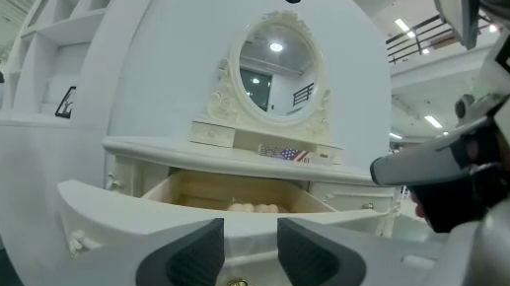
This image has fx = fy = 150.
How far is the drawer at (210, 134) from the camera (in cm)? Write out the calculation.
Physical size: about 16.4 cm
Edge pixels: (191, 131), (233, 138)
Apparent size = sqrt((233 - 191)^2 + (138 - 131)^2) = 43 px
Distance = focal length * physical size / apparent size = 150 * 16.4 / 43 = 57.2 cm
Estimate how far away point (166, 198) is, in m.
0.25
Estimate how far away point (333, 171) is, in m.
0.35
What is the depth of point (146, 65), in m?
0.61
